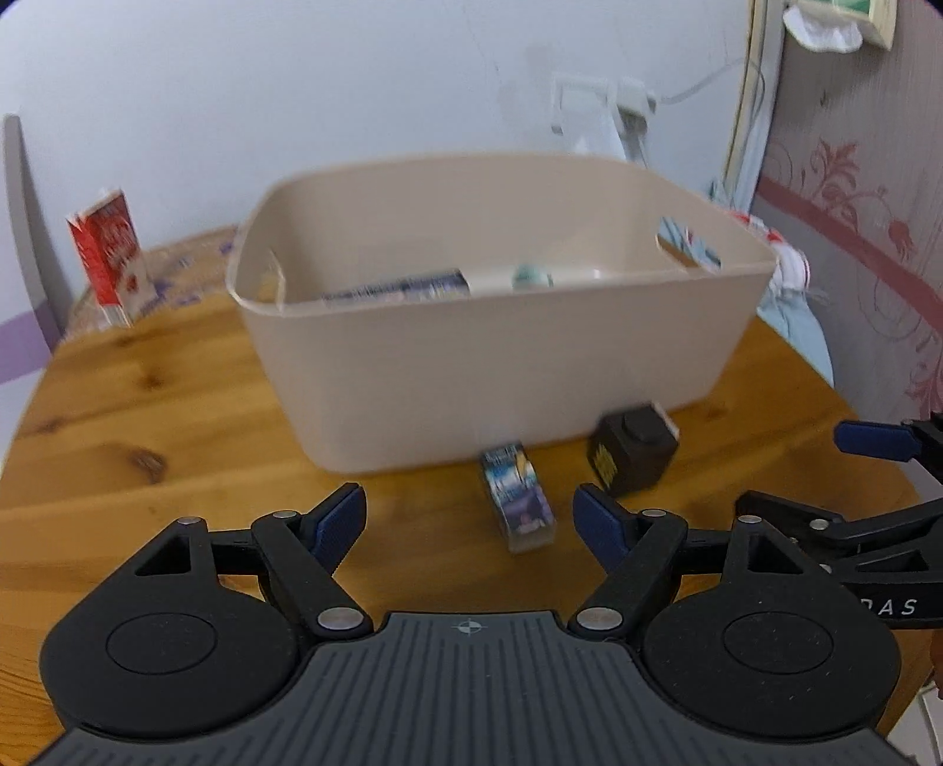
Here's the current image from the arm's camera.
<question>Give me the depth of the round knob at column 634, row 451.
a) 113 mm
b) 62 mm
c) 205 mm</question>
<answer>c) 205 mm</answer>
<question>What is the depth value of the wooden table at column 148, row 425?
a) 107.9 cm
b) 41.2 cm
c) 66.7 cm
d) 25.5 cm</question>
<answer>d) 25.5 cm</answer>
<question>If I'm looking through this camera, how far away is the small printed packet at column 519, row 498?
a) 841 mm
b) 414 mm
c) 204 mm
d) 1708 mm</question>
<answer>c) 204 mm</answer>
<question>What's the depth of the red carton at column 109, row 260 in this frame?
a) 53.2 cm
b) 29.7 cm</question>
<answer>b) 29.7 cm</answer>
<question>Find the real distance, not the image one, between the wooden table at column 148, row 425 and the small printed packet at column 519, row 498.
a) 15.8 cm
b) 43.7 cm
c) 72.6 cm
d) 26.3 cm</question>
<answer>d) 26.3 cm</answer>
